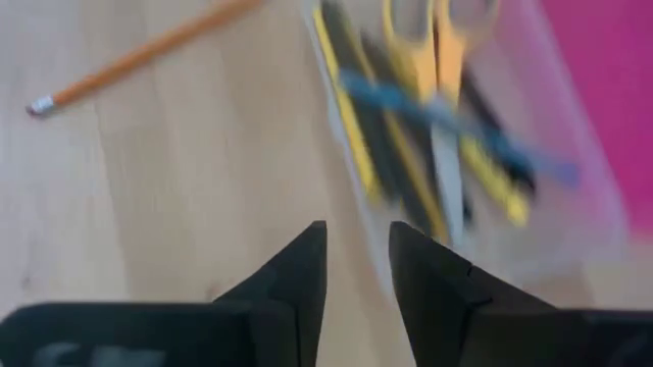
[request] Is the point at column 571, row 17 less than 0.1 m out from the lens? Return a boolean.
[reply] False
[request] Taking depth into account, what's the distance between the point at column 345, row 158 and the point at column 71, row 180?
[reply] 0.185 m
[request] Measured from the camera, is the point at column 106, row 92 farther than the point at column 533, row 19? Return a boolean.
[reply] True
